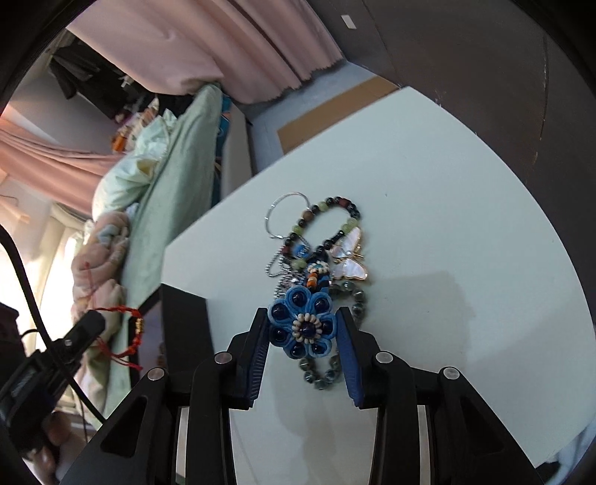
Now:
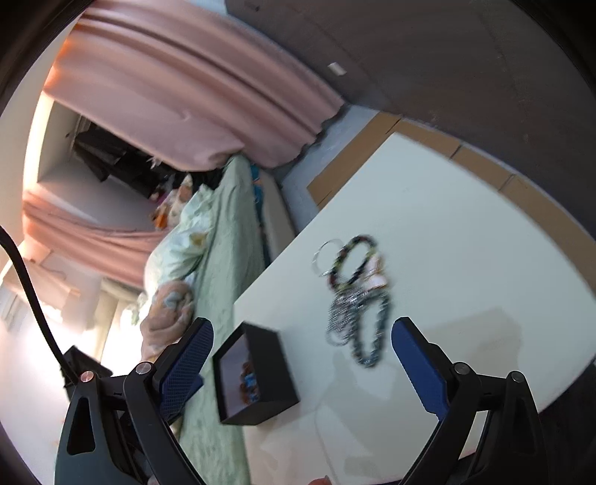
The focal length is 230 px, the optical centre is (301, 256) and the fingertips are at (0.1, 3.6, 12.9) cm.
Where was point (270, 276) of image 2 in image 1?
[212, 223]
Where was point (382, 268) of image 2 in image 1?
[363, 252]
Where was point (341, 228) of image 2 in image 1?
[307, 182]
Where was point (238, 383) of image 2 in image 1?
[157, 355]
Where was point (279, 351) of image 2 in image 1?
[206, 326]
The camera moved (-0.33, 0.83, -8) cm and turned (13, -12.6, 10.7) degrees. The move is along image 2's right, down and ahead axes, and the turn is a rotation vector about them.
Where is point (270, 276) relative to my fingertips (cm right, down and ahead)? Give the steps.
Match in image 1: (212, 223)
Lens distortion: small
With the camera's turn undone = (212, 223) rotated by (-13, 12.6, -10.7) degrees = (267, 287)
Disparity in y = 287 - 276 = 11 px
Pixels from centre = 287 - 256 = 31 px
Depth = (focal length * move down - pixels from centre * move ahead) / disparity = (230 * 0.83 - 31 * (-8)) / 11 = (190.9 - (-248)) / 11 = 438.9 / 11 = 39.9 cm
Right of the camera ~ -5.2 cm
Down from the camera ~ 3.4 cm
Offset = (right, down, depth) - fingertips = (-5.2, 3.4, 39.9) - (0.1, 3.6, 12.9) = (-5.3, -0.2, 27.0) cm
Between the fingers? no
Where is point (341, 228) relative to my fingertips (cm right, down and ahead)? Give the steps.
Match in image 1: (307, 182)
Lens distortion: small
With the camera's turn undone = (307, 182) rotated by (-13, 12.6, -10.7) degrees = (348, 231)
Disparity in x = 348 - 341 = 7 px, too small to triangulate
Estimated depth ~ 30.4 cm
Right of the camera = (x - centre x) * depth / focal length = (341 - 301) * 30.4 / 230 = 5.3 cm
Down from the camera = (y - centre y) * depth / focal length = (228 - 256) * 30.4 / 230 = -3.7 cm
Offset = (right, down, depth) - fingertips = (5.3, -3.7, 30.4) - (0.1, 3.6, 12.9) = (5.2, -7.3, 17.5) cm
Between the fingers? no
